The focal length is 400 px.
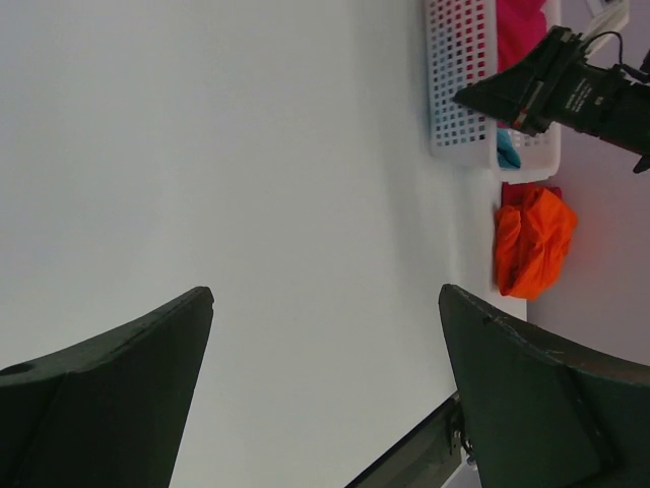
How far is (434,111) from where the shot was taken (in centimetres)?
53.0

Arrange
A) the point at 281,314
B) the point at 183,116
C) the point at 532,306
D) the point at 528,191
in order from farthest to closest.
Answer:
the point at 532,306, the point at 528,191, the point at 281,314, the point at 183,116

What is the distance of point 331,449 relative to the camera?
0.441m

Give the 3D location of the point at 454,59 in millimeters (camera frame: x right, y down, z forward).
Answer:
(159, -237, 498)

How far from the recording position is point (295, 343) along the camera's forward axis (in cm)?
39.4

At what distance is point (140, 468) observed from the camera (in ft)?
0.307

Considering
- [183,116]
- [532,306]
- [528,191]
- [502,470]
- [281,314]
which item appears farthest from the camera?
[532,306]

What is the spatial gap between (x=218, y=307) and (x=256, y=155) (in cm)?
13.6

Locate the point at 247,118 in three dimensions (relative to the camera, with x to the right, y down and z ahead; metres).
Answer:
(-0.070, -0.112, 0.343)

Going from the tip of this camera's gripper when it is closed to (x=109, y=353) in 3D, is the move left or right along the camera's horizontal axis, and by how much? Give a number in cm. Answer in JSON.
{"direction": "left", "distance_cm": 4.6}

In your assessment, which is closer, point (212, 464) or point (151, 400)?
point (151, 400)

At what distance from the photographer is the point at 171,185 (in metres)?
0.298

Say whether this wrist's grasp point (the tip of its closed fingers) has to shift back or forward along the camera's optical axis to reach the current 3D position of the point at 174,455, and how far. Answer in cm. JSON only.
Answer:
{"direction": "back", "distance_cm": 3.5}

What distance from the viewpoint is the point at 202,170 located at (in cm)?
31.6

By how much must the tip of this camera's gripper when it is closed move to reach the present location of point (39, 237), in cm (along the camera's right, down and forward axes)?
(-17.6, -2.4, 9.2)

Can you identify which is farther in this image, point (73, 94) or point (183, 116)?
point (183, 116)

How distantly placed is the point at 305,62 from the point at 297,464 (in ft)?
1.327

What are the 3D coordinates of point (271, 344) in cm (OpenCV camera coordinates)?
(-5.4, 9.1, 37.4)

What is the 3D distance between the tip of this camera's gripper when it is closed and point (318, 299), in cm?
26.8

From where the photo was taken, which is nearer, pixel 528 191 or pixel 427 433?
pixel 427 433

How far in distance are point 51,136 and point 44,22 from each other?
68mm

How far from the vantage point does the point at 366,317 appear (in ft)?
1.547

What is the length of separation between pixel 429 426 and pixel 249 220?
431 millimetres

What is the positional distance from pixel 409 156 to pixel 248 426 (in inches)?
14.56

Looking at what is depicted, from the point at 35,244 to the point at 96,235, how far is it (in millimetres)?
35

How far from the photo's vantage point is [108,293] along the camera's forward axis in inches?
10.68

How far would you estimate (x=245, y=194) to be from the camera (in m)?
0.345
